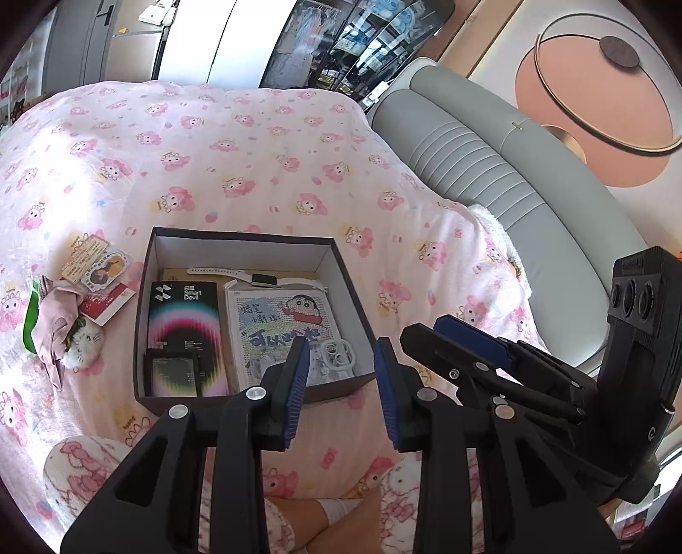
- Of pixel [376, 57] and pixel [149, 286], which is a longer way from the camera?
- pixel [376, 57]
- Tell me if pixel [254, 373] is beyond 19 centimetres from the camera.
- yes
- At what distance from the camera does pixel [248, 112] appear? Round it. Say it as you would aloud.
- eighty-one centimetres
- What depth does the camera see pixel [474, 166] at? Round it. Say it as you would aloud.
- seventy-nine centimetres
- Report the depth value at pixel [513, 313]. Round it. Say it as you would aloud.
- fifty centimetres
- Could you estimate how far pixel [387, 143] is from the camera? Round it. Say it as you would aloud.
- one hundred fourteen centimetres
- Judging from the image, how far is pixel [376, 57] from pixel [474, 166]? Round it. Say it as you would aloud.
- one hundred fifty centimetres
